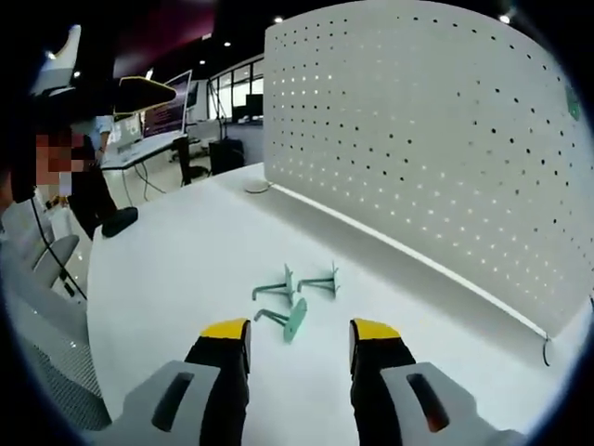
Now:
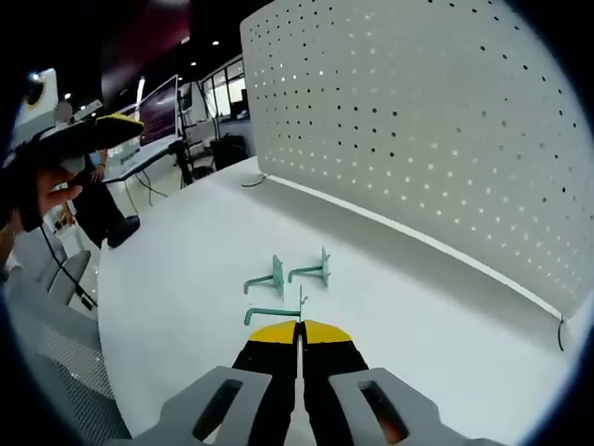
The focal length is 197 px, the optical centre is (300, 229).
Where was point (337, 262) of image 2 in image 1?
[343, 276]
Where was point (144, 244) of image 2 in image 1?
[141, 239]
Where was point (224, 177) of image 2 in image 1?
[227, 180]
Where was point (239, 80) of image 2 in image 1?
[244, 84]
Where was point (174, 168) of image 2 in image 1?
[171, 165]
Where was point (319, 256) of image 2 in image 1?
[329, 269]
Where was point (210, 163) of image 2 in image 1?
[206, 163]
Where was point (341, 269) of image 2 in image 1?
[347, 283]
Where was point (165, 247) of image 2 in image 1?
[165, 244]
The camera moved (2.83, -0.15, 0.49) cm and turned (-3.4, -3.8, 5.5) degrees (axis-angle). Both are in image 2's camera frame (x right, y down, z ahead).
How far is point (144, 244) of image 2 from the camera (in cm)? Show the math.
In image 1: (141, 239)
Lens distortion: too large to triangulate
Depth by eye ~ 27.5 cm
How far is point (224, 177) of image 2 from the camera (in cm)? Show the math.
In image 1: (227, 180)
Lens distortion: too large to triangulate
Depth by eye ~ 46.7 cm
